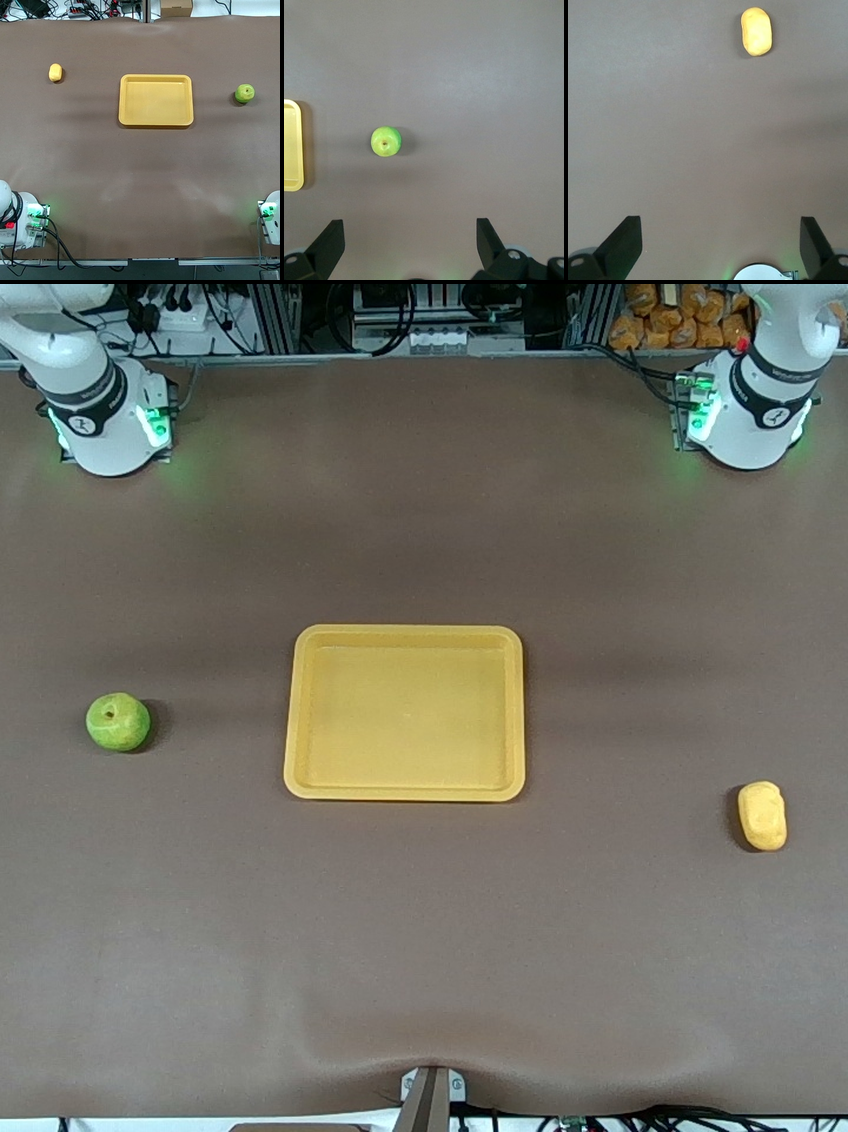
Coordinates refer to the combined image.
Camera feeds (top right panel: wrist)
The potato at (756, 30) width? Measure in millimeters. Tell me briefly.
Around 60 millimeters across.
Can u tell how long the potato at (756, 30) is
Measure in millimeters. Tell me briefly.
around 96 millimeters
